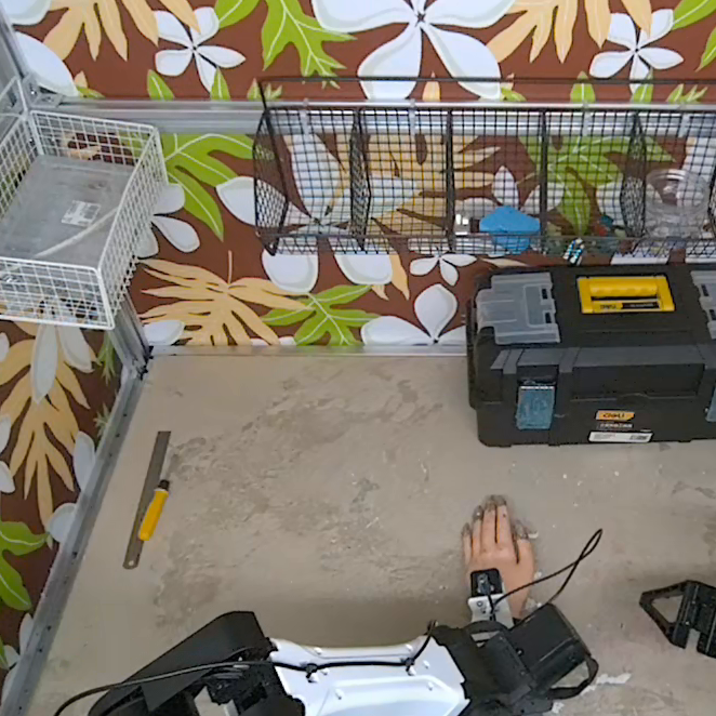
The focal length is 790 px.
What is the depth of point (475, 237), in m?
0.948
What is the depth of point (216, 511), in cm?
105.0
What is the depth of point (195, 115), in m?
0.927
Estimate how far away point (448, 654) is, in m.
0.631
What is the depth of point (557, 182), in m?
1.001
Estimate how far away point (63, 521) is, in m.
1.080
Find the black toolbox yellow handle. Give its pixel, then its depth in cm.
(638, 352), 99.0 cm
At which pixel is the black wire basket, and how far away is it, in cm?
(572, 168), 99.5 cm
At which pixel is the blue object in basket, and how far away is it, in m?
(505, 224), 0.962 m
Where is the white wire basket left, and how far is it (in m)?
(43, 217), 0.868 m
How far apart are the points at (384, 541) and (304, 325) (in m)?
0.410
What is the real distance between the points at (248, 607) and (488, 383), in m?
0.407
